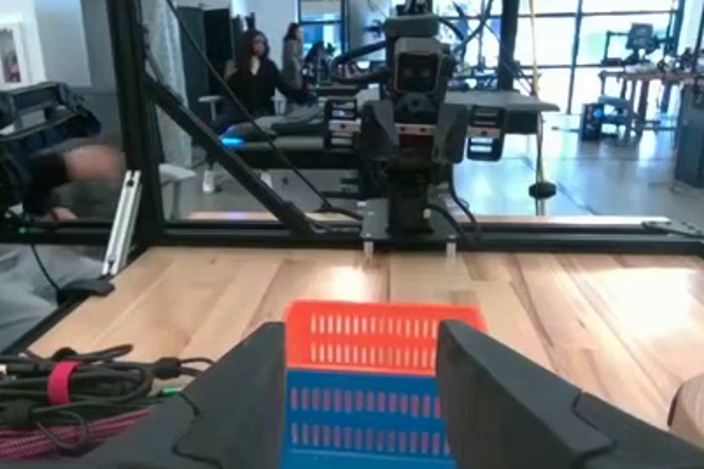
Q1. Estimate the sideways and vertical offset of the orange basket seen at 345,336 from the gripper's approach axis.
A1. right 1.7 centimeters and down 17.8 centimeters

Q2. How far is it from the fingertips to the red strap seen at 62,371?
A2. 32.7 centimeters

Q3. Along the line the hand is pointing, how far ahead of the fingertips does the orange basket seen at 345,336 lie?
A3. 31.8 centimeters

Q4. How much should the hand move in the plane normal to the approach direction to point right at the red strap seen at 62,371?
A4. left 17.8 centimeters and down 15.4 centimeters

